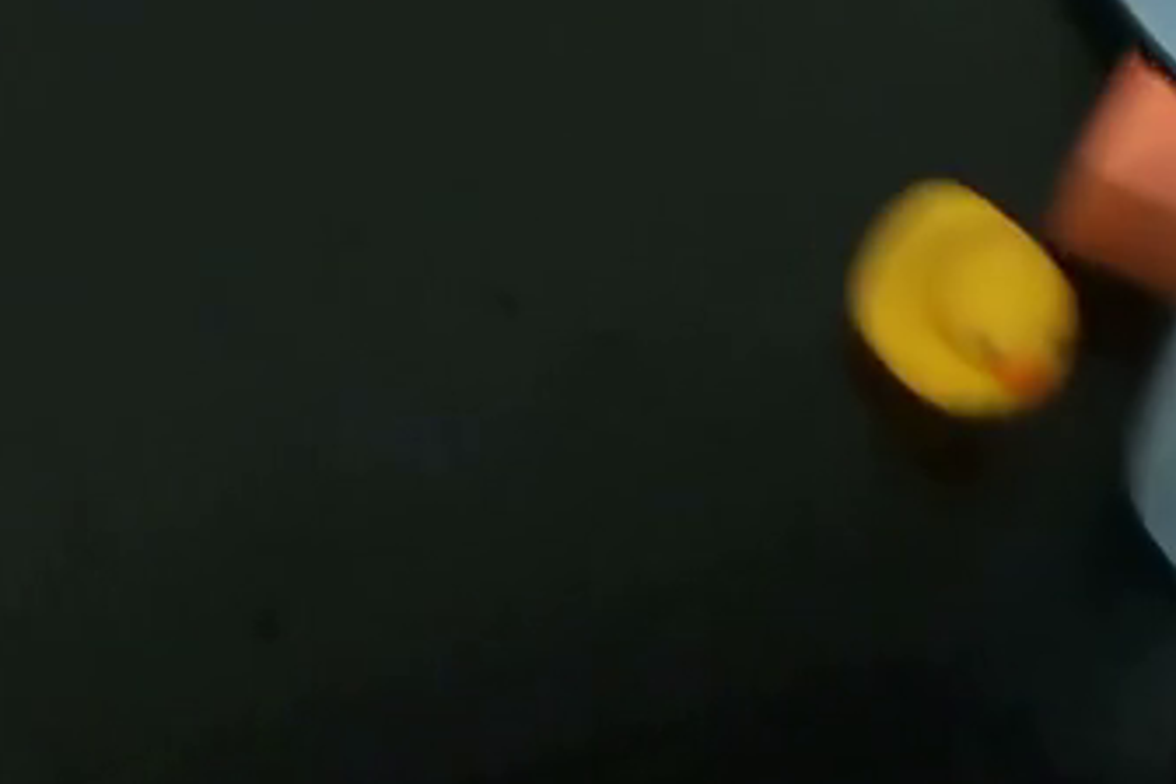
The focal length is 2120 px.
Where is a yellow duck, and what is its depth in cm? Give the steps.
Location: (967, 313)
Endpoints: (893, 375), (1029, 239)
Apparent span = sqrt((1029 - 893)^2 + (375 - 239)^2) = 192 px
Real span ≈ 4.6 cm
Distance from the camera = focal length * real span / apparent span = 2120 * 4.6 / 192 = 50.8 cm
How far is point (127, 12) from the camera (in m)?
0.549
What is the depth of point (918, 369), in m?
0.487
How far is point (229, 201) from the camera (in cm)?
51.8
